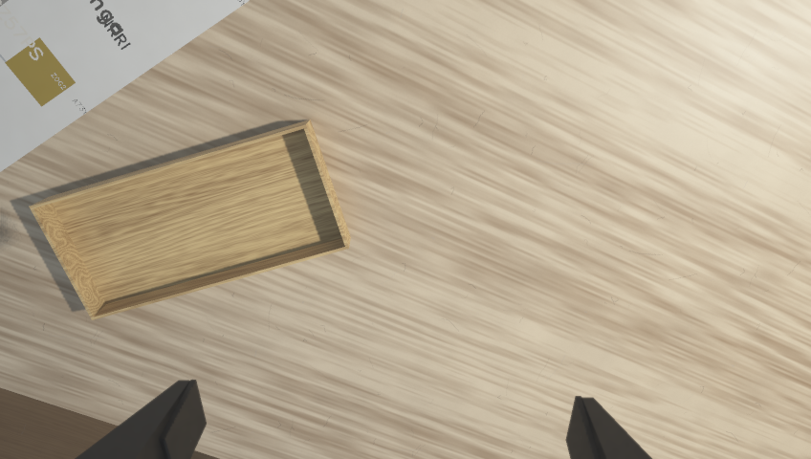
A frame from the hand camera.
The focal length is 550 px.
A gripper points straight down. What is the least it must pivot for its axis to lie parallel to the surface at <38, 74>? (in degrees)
90°
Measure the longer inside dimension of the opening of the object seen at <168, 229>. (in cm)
18.7 cm
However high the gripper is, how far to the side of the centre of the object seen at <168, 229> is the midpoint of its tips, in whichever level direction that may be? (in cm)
13.2 cm
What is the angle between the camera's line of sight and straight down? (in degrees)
20°
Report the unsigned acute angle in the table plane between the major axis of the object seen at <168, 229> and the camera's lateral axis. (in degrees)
16°
